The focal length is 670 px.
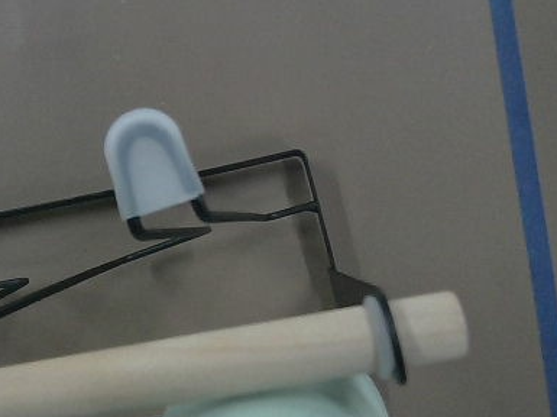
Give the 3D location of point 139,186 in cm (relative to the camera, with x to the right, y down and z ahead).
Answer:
(-3.3, -0.5, 15.9)

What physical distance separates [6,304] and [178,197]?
0.192 meters

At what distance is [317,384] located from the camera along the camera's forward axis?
5.57 inches

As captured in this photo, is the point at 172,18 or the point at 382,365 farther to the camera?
the point at 172,18

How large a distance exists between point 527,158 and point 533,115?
20mm

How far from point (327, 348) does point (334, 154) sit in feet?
0.630

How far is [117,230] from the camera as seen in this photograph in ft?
1.040

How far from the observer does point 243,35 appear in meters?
0.324

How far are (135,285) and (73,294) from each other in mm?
30

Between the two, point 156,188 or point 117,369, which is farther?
point 156,188

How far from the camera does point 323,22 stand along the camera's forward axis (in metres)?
0.324

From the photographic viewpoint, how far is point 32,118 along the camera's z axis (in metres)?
0.321

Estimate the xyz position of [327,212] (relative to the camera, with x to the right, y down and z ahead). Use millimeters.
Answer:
(23, 2, 318)

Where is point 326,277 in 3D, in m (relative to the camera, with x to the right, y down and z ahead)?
(0.022, 0.032, 0.316)

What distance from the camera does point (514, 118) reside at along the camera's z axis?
32.1 cm

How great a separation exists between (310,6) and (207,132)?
7.8 cm

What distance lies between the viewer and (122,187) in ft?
0.523

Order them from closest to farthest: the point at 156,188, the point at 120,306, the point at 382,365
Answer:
the point at 382,365
the point at 156,188
the point at 120,306

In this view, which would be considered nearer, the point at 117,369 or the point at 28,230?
the point at 117,369

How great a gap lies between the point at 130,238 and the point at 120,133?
0.164 meters

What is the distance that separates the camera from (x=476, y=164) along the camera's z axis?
31.9cm

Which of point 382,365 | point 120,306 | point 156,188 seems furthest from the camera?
point 120,306

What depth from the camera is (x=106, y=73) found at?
322mm
